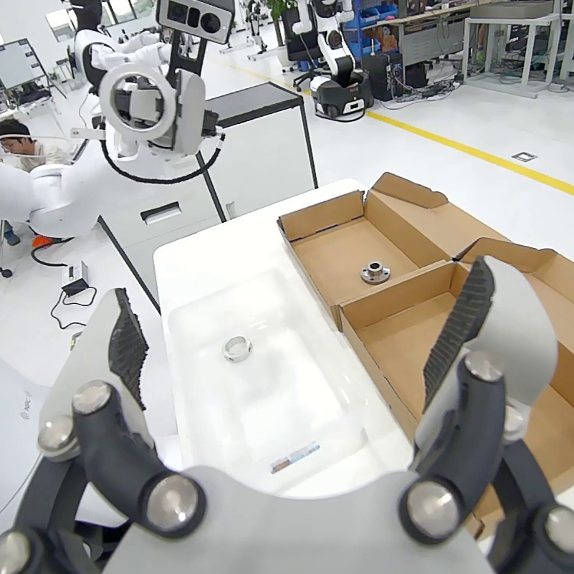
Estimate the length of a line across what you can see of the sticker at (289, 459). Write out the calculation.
Actual span ≈ 6.7 cm
Edges: (271, 469), (319, 445)
Apparent span = sqrt((319 - 271)^2 + (469 - 445)^2) = 54 px
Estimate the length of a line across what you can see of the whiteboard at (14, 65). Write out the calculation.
Actual span ≈ 53.3 cm
Edges: (6, 43), (21, 84)
Apparent span = sqrt((21 - 6)^2 + (84 - 43)^2) = 44 px
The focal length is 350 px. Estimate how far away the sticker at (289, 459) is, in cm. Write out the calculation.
Distance = focal length * actual span / apparent span = 350 * 6.7 / 54 = 43.4 cm
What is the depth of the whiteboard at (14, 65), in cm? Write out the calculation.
Distance = focal length * actual span / apparent span = 350 * 53.3 / 44 = 424.0 cm
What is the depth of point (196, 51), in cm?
34.7
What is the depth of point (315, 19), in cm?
348.7
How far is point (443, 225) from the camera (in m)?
0.834
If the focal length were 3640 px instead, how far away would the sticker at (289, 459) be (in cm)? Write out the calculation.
Distance = focal length * actual span / apparent span = 3640 * 6.7 / 54 = 451.6 cm
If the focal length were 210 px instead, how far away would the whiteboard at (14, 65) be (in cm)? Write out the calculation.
Distance = focal length * actual span / apparent span = 210 * 53.3 / 44 = 254.4 cm
